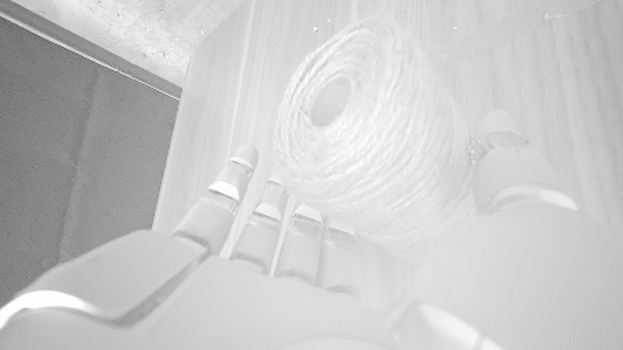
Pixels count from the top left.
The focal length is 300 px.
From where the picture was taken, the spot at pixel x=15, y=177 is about 36.4 cm away.
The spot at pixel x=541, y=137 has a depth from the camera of 15.6 cm.
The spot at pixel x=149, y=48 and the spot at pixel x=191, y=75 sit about 10.7 cm from each other.
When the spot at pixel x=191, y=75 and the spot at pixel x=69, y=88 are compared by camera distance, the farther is the spot at pixel x=191, y=75.
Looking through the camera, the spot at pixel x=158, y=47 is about 55.3 cm away.
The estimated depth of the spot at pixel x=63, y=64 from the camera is 43.4 cm.
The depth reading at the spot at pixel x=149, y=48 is 55.6 cm.
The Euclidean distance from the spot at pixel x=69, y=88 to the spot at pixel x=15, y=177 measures 13.1 cm.
